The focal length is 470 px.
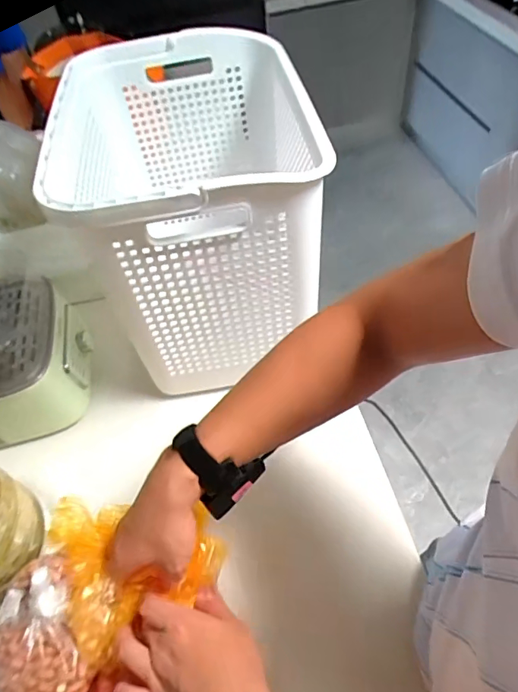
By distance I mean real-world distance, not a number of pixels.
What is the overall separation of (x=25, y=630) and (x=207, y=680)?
0.670ft

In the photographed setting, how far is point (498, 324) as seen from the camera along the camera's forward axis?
0.29 m

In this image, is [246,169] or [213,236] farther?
[246,169]

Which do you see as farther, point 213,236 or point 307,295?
point 307,295

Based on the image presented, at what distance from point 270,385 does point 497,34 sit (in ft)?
5.85

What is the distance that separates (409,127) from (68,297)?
2007 millimetres

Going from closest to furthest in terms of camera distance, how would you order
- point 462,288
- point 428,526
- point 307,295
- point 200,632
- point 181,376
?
point 462,288
point 200,632
point 307,295
point 181,376
point 428,526

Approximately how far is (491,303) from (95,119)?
630 mm

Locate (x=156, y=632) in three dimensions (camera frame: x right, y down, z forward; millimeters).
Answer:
(-91, 253, 418)

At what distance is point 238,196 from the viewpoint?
1.437ft

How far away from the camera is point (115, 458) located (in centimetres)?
72.1

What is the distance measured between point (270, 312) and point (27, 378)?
33.2cm

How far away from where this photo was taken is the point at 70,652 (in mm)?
435

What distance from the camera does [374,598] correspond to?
0.54 metres

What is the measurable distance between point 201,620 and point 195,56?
0.73 metres

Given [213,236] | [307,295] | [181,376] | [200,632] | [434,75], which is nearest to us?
[200,632]

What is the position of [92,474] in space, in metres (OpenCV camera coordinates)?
(-0.251, 0.193, 0.712)

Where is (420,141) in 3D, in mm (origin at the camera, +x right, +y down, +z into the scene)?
(761, -961, 2226)

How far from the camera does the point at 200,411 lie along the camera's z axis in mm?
721

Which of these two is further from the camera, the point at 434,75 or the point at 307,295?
the point at 434,75

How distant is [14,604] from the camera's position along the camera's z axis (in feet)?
1.52

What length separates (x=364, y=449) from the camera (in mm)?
611

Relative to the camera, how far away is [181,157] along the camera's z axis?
2.567 ft
